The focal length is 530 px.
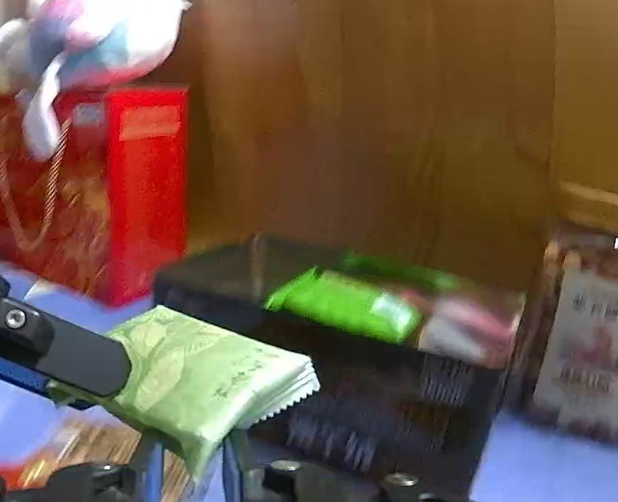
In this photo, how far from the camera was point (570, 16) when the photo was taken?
335mm

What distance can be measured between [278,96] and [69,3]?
0.649 feet

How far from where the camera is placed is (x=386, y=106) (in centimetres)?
42.4

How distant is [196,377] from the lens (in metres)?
0.150

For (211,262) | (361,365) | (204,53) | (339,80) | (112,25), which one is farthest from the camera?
(204,53)

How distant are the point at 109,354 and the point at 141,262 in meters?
0.328

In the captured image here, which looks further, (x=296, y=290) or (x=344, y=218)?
(x=344, y=218)

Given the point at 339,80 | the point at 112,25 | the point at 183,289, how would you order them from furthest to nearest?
the point at 339,80, the point at 112,25, the point at 183,289

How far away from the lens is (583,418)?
11.92 inches

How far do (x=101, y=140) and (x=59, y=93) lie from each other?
0.063m

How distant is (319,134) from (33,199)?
27.3 cm

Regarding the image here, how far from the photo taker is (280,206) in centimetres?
49.9

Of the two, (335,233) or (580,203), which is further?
(335,233)

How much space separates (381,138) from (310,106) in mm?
70

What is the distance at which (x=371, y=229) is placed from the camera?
1.519 ft

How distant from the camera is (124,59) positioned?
1.354 feet

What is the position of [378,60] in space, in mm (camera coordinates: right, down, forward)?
(62, -154, 415)

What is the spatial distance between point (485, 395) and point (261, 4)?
380 mm

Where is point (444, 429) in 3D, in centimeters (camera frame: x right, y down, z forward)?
(6.4, 7.8, 22.8)

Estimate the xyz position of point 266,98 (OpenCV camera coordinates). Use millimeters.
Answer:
(-34, -139, 474)

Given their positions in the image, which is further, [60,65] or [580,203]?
[60,65]

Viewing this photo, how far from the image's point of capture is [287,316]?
25.6 cm

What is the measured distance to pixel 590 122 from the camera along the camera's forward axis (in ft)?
1.158
